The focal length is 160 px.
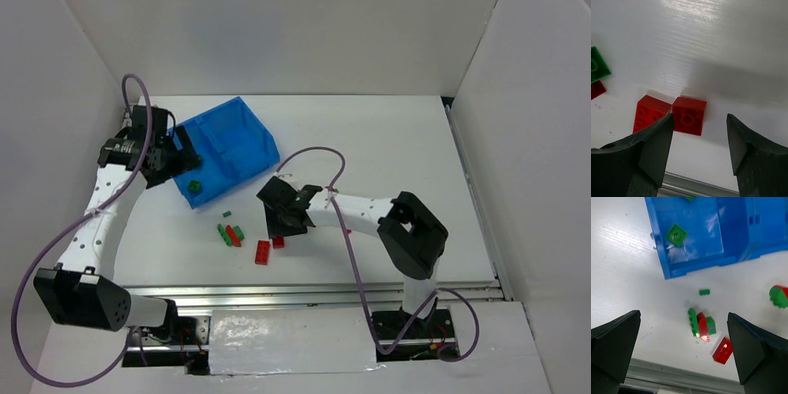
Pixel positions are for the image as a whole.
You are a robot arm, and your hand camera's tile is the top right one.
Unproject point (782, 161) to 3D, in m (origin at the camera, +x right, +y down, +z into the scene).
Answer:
(0.026, 0.018, 0.042)

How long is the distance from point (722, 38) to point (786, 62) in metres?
0.061

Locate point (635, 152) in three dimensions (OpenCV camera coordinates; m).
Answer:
(-0.024, 0.024, 0.074)

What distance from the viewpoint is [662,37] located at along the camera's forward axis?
6.01 inches

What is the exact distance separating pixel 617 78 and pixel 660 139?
0.108 metres

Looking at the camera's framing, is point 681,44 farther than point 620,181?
Yes

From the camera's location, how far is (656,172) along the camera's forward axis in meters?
0.103

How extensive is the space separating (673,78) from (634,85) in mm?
47

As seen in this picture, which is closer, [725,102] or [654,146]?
[654,146]

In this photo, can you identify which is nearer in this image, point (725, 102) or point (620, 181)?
point (620, 181)

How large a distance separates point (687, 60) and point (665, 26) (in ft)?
0.116

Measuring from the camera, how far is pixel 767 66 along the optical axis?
0.460 feet

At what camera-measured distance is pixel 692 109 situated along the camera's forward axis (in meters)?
0.154

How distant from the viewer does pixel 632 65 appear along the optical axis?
6.84 inches

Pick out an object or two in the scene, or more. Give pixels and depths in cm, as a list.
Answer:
- tabletop [755, 49]: 13.7 cm
- red lego [688, 120]: 16.3 cm

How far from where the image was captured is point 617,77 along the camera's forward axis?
0.185 meters

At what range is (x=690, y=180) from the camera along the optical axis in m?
0.238

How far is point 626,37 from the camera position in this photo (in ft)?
0.530
